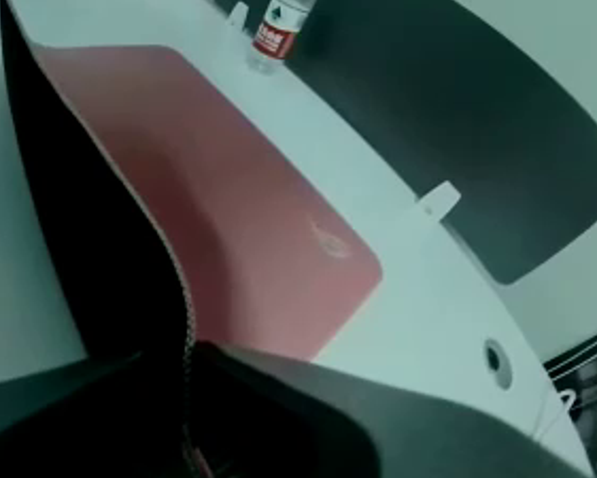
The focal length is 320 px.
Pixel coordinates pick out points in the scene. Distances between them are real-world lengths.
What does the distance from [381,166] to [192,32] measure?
0.42 metres

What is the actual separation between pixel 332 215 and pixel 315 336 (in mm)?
149

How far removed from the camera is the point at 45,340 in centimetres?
14.8

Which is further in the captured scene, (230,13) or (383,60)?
(230,13)

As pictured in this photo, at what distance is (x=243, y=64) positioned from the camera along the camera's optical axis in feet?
1.66

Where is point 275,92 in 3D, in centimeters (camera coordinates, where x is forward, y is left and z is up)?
(49.8, 2.9, 23.9)

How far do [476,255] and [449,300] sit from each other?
0.11 m

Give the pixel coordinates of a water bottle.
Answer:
[290, 5]

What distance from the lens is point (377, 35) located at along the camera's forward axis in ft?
1.54

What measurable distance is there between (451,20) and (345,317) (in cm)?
42.2

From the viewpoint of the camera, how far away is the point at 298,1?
427mm

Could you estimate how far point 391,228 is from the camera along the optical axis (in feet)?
1.45

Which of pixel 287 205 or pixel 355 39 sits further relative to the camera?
pixel 355 39

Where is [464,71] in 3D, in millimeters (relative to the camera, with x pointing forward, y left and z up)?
(423, -248, 221)

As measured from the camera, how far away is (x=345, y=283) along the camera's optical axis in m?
0.33

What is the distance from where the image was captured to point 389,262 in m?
0.40

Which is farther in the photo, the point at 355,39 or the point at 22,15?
the point at 355,39

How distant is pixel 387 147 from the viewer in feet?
1.76
